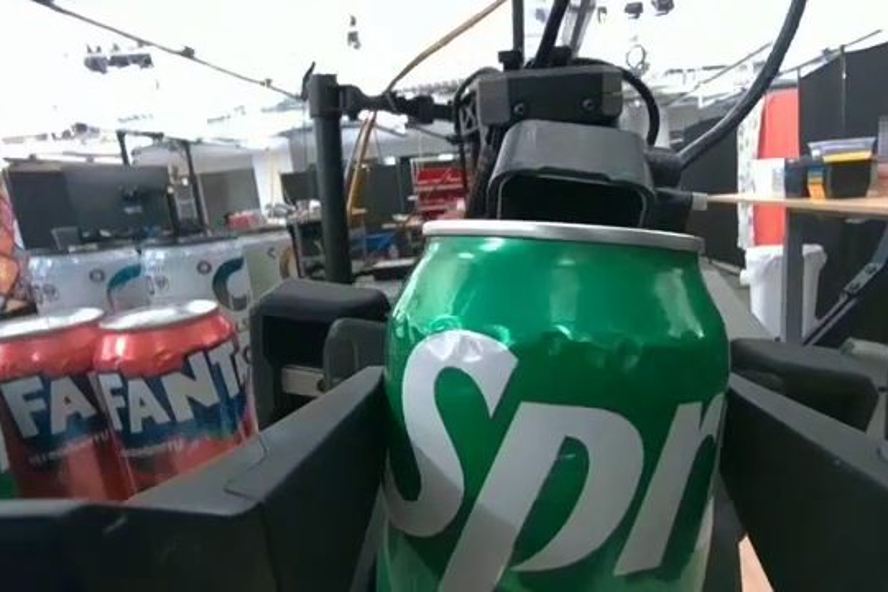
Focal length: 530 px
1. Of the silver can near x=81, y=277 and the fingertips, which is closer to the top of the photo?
The silver can near x=81, y=277
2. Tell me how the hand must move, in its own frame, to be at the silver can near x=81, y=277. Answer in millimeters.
left by 259, then down by 37, then forward by 199
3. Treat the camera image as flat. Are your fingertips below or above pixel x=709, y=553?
Above
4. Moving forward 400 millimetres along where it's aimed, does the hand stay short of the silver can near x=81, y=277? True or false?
False
